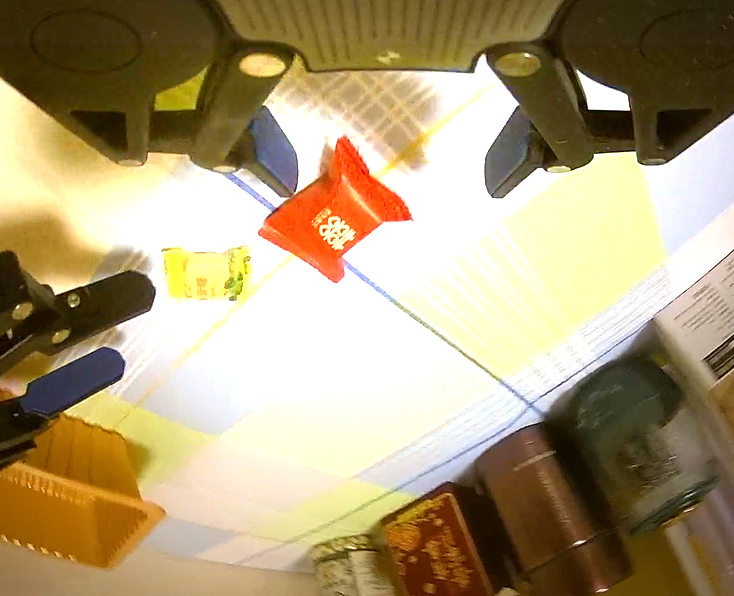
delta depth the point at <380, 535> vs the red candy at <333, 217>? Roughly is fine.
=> 0.35 meters
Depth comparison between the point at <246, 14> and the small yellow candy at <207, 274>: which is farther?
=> the small yellow candy at <207, 274>
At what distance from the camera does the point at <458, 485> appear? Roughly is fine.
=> 0.46 meters
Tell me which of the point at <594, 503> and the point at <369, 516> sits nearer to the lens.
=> the point at <594, 503>
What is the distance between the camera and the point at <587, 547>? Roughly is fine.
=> 0.32 meters
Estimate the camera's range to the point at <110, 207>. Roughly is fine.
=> 0.18 meters
